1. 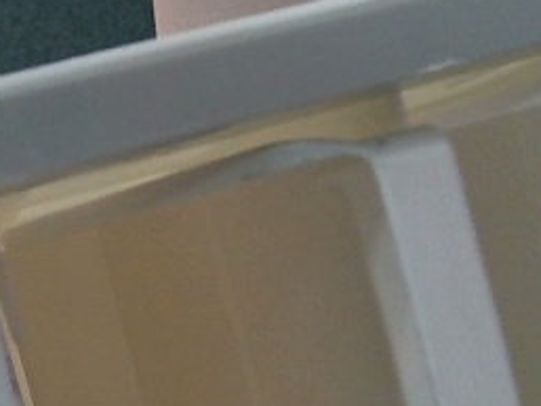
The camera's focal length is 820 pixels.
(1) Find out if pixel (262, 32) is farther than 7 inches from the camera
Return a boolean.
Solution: False
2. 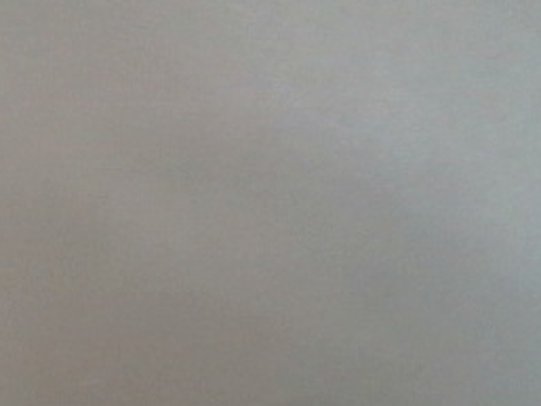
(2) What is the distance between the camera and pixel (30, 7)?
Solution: 15.3 inches.
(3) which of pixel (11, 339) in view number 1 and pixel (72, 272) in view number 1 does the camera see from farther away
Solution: Pixel (72, 272) in view number 1.
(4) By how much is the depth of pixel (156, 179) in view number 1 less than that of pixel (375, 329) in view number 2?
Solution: 14.7 inches.
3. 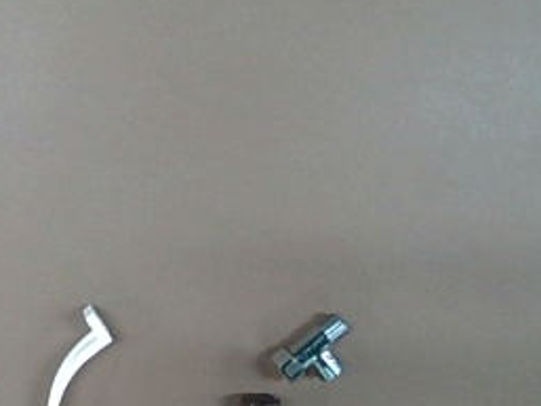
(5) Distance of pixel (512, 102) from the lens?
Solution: 25.5 inches.
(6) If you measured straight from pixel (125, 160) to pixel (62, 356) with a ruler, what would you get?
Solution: 6.0 inches.
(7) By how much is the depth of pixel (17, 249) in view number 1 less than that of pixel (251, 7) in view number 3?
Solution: 17.2 inches.
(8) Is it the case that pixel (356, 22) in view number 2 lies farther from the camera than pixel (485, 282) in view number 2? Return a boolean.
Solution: False
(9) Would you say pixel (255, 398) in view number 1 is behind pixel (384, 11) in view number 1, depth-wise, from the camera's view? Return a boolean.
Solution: True
